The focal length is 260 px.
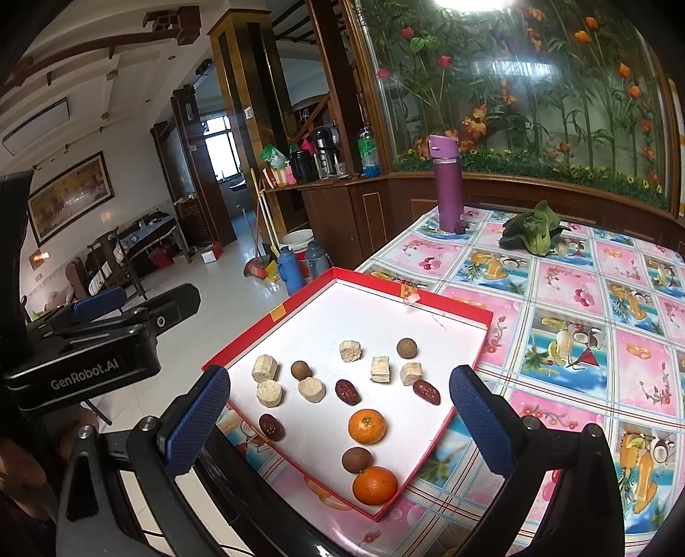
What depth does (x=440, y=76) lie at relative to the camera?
3.018 ft

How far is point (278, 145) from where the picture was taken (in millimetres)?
1844

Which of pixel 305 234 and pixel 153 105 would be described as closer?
pixel 305 234

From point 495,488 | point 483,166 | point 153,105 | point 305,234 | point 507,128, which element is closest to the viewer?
point 495,488

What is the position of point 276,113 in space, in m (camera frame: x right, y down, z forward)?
(-0.509, -1.417, 1.741)

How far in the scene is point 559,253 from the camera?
1.229ft

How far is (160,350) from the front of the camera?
5.304 feet

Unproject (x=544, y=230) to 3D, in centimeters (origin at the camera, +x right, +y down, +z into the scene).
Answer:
(36.4, -10.5, 35.5)

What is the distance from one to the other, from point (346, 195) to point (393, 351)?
1314mm

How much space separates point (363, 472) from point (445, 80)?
58.40 inches

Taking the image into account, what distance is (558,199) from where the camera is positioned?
84.2 centimetres

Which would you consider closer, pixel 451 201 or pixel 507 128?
pixel 451 201

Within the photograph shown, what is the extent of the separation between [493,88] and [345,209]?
3.593 ft

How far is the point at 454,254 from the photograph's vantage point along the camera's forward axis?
1.477 feet

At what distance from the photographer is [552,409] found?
0.561 feet

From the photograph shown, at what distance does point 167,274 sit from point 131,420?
7.861 feet

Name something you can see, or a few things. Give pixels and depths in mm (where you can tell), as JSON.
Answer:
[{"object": "green leafy vegetable", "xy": [533, 232], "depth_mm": 364}, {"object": "red-rimmed white tray", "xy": [445, 309], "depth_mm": 312}, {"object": "purple flask", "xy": [448, 184], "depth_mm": 485}, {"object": "fruit-patterned tablecloth", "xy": [600, 343]}]

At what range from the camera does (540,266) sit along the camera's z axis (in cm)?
35.7
